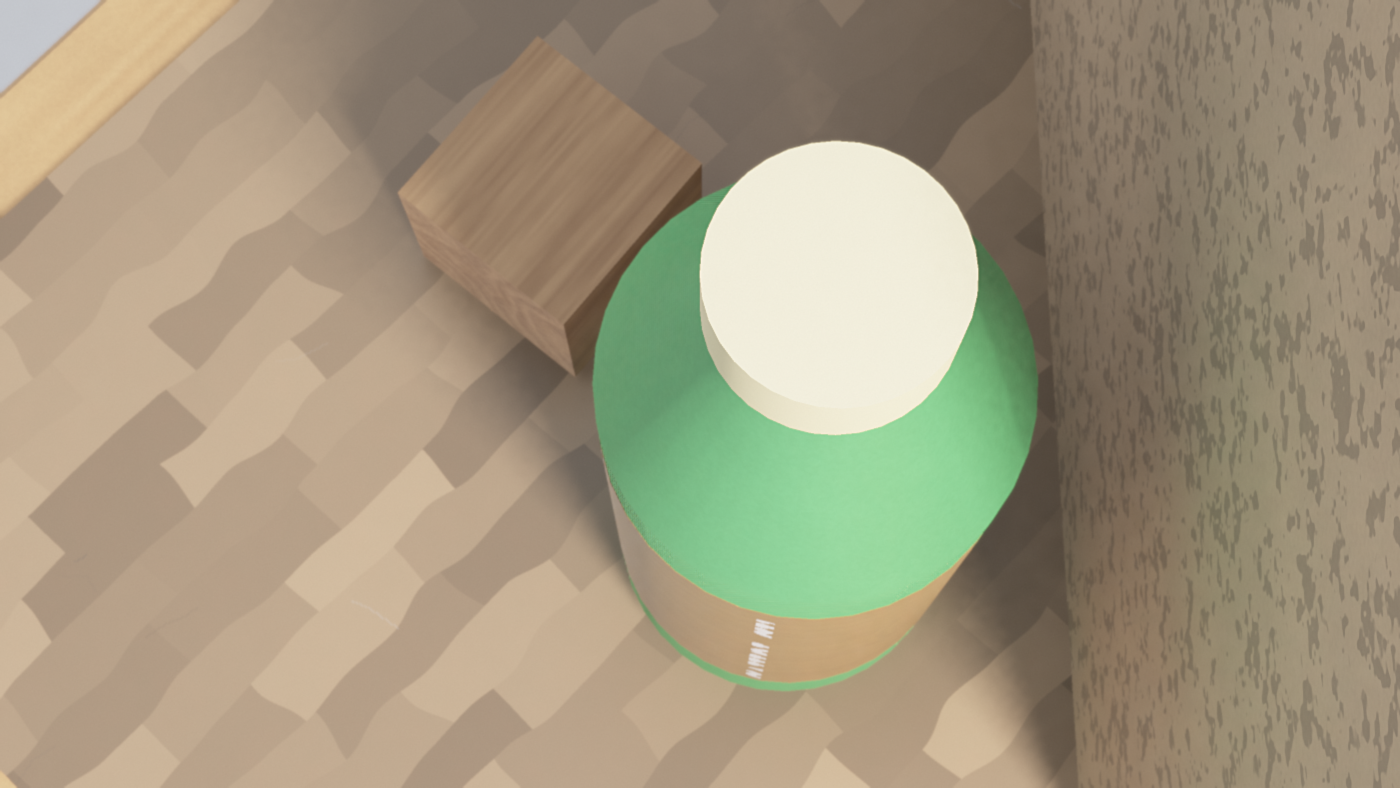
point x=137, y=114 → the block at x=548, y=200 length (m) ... 0.092
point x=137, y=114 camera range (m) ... 0.411
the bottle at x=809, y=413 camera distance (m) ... 0.237
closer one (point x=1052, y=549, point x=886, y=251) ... point x=886, y=251
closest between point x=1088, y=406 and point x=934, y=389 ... point x=934, y=389
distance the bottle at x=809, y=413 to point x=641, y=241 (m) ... 0.139
